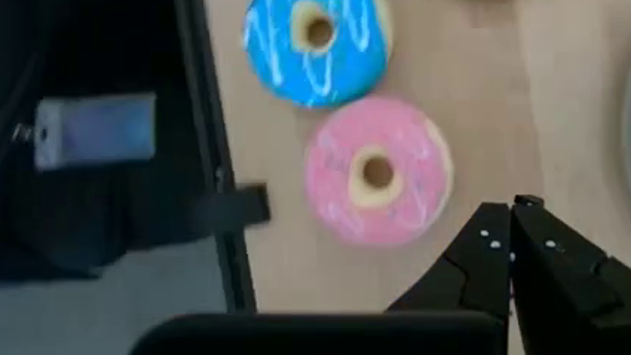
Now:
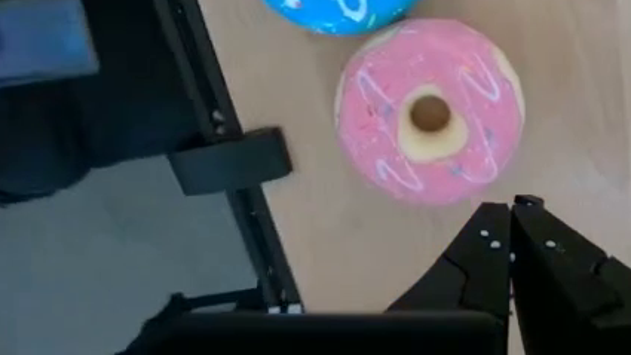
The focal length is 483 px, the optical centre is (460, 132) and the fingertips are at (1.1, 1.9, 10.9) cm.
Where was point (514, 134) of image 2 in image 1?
[442, 187]
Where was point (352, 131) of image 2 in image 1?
[312, 179]
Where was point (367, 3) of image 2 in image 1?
[331, 82]
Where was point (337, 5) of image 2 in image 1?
[309, 83]
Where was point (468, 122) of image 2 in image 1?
[403, 176]
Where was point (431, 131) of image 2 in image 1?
[379, 186]
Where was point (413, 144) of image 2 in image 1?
[360, 193]
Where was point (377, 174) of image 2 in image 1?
[328, 215]
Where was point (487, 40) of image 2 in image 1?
[422, 113]
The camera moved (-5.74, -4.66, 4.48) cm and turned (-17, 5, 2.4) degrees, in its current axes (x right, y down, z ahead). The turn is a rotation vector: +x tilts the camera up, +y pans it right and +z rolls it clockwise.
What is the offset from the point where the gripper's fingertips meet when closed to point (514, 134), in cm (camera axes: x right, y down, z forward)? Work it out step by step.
Match in image 1: (442, 187)
Lens distortion: small
Without the rotation = (442, 187) rotated by (17, -5, -2.4) degrees = (398, 44)
Parallax in x = 398 − 514 = -116 px
Pixels from centre = 398 − 460 = -62 px
Depth = (focal length × move right − pixels from centre × move ahead) / parallax = (483 × (-5.74) − (-62) × 4.48) / (-116) = (-2772.42 − (-277.76)) / (-116) = -2494.66 / (-116) = 21.5 cm
Right of the camera = (x − centre x) × depth / focal length = (514 − 460) × 21.5 / 483 = 2.4 cm
Down from the camera = (y − centre y) × depth / focal length = (134 − 132) × 21.5 / 483 = 0.1 cm
Offset = (right, down, depth) − fingertips = (2.4, 0.1, 21.5) − (1.1, 1.9, 10.9) = (1.3, -1.8, 10.6) cm
Between the fingers? no
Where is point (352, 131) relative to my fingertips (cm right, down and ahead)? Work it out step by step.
Match in image 1: (312, 179)
Lens distortion: small
Without the rotation = (312, 179) rotated by (17, -5, -2.4) degrees = (261, 41)
Parallax in x = 261 − 352 = -91 px
Pixels from centre = 261 − 460 = -199 px
Depth = (focal length × move right − pixels from centre × move ahead) / parallax = (483 × (-5.74) − (-199) × 4.48) / (-91) = (-2772.42 − (-891.52)) / (-91) = -1880.9 / (-91) = 20.7 cm
Right of the camera = (x − centre x) × depth / focal length = (352 − 460) × 20.7 / 483 = -4.6 cm
Down from the camera = (y − centre y) × depth / focal length = (131 − 132) × 20.7 / 483 = 0.0 cm
Offset = (right, down, depth) − fingertips = (-4.6, 0.0, 20.7) − (1.1, 1.9, 10.9) = (-5.7, -1.9, 9.8) cm
Between the fingers? no
